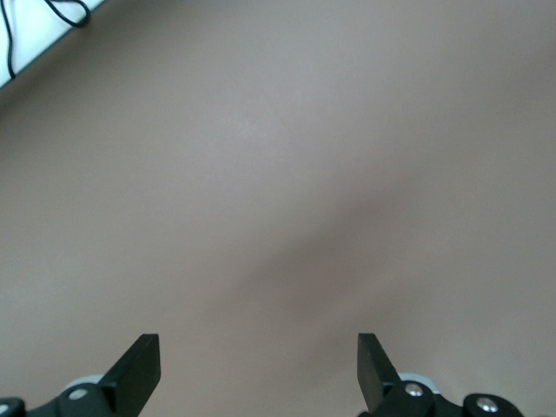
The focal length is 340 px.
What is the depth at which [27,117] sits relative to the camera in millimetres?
523

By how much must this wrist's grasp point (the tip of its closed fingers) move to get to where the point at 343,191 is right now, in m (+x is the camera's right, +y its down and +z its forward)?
(0.112, -0.096, 0.379)

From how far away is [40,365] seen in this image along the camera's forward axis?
60.3 centimetres

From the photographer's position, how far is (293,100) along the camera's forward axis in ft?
1.691

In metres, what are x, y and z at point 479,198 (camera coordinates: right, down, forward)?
(0.323, -0.022, 0.542)

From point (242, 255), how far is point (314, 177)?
6.91 inches

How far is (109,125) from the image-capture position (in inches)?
20.65

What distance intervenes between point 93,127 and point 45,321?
35.4 cm

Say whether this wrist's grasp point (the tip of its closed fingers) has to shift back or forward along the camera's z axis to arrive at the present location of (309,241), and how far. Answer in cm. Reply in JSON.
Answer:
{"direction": "forward", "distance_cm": 39.5}

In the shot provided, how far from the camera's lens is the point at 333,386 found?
60.8cm

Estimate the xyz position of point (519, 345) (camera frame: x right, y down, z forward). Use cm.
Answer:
(42.2, 23.5, 58.9)

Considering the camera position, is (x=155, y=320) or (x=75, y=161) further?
(x=155, y=320)

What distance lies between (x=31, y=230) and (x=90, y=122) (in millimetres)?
211

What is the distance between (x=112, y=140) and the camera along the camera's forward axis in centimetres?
52.9

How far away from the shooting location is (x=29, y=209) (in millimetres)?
550

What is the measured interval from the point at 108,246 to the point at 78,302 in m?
0.120

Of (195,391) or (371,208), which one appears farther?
(195,391)

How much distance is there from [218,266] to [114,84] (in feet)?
1.080

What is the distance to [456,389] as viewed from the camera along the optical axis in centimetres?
60.6

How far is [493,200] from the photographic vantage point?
0.542 meters

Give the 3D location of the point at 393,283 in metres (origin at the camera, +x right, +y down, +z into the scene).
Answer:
(0.191, 0.121, 0.571)

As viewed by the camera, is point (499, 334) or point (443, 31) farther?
point (499, 334)

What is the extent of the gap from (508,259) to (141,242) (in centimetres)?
61.7

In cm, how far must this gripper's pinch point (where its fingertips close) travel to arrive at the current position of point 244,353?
47.7

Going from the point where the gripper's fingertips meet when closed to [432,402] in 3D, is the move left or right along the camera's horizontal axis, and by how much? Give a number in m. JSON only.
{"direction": "right", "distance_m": 0.056}
